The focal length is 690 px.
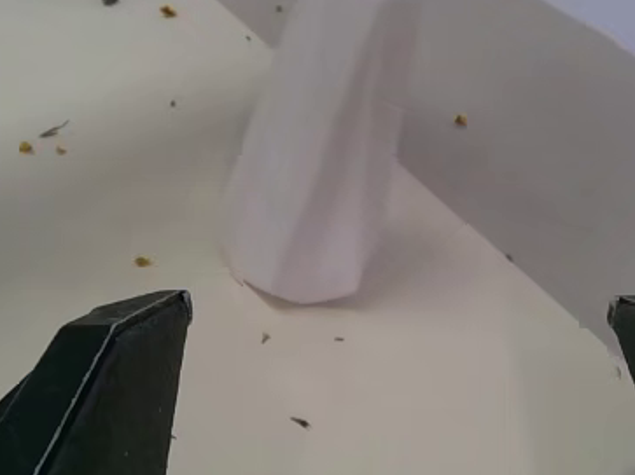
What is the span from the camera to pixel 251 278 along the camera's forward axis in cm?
31.7

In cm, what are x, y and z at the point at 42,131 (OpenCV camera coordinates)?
(-14.6, -5.7, 37.5)

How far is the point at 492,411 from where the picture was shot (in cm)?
30.5

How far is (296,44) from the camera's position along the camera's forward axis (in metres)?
0.269

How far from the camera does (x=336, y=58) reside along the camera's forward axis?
0.851ft

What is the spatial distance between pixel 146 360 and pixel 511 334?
28.9 cm

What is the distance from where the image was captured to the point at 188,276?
32.2cm

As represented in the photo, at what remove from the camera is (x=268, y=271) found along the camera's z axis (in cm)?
31.0

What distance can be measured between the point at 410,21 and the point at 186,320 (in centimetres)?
19.2

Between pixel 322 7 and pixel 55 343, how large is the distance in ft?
0.678

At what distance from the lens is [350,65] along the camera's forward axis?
25.9cm

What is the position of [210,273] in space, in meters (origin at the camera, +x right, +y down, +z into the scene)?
(-0.050, 0.017, 0.327)

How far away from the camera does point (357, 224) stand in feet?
0.991

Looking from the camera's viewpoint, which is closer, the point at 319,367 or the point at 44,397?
the point at 44,397

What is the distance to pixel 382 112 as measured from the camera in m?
0.275

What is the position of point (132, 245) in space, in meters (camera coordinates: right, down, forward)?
(-0.087, 0.004, 0.329)

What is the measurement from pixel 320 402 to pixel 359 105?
122mm

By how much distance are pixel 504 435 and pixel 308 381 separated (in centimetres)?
8.8

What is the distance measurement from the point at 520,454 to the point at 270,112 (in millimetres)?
179
